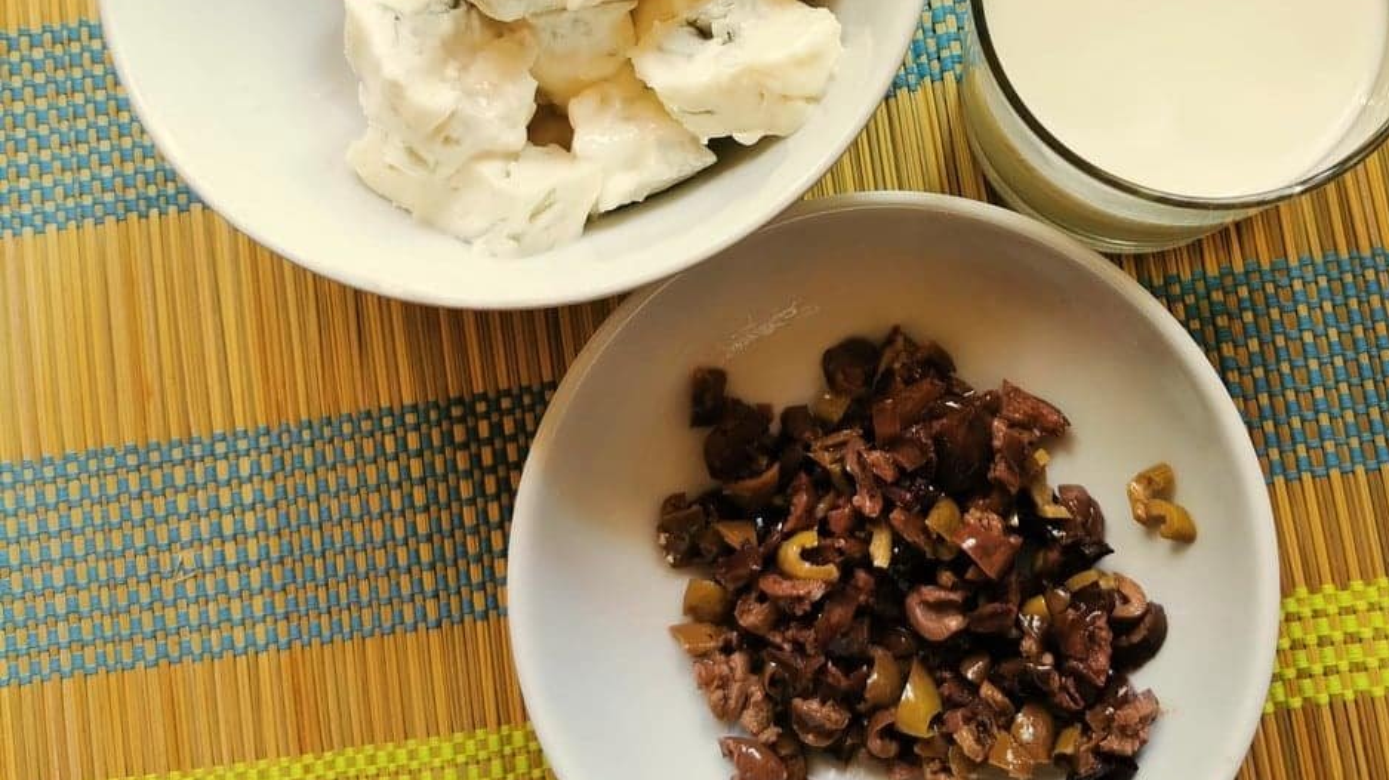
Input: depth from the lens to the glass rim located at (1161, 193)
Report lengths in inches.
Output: 11.5
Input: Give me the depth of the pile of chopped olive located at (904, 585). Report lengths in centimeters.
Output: 33.2
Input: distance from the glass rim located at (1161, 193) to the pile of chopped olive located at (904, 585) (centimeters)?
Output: 8.9
